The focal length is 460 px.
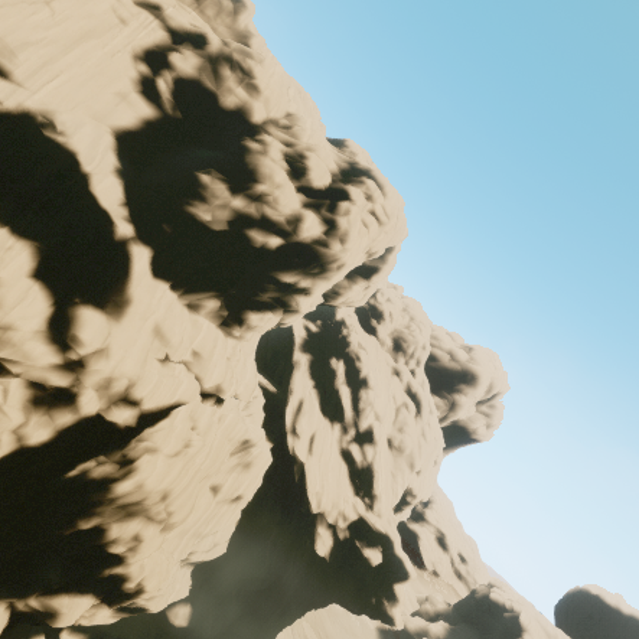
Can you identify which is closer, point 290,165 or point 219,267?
point 219,267

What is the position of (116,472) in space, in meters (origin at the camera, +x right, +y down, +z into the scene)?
(-9.91, 7.48, 23.52)

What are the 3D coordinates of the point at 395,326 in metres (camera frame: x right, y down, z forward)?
(10.59, 0.88, 62.22)

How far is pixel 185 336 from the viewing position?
27652 millimetres

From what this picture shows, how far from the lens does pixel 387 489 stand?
153 feet

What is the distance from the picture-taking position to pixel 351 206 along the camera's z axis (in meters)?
32.1

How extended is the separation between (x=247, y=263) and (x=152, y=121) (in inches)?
435

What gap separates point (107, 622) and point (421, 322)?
1915 inches

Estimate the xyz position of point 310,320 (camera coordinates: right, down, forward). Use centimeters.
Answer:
(-84, 8, 5546)

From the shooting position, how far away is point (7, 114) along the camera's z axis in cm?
2417

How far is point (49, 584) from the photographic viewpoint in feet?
86.1

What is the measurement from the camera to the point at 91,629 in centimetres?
3449

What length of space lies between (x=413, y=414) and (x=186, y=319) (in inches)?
1350

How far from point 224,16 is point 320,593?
49264 mm

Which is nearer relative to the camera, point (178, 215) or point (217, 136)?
point (178, 215)

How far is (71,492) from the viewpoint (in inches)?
920

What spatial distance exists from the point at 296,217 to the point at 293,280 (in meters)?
4.16

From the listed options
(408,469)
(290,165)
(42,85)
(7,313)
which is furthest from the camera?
(408,469)

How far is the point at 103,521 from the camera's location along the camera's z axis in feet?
83.8

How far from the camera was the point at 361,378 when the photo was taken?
168 ft

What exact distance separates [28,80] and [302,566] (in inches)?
1624

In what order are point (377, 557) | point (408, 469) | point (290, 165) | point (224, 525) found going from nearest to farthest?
1. point (290, 165)
2. point (224, 525)
3. point (377, 557)
4. point (408, 469)
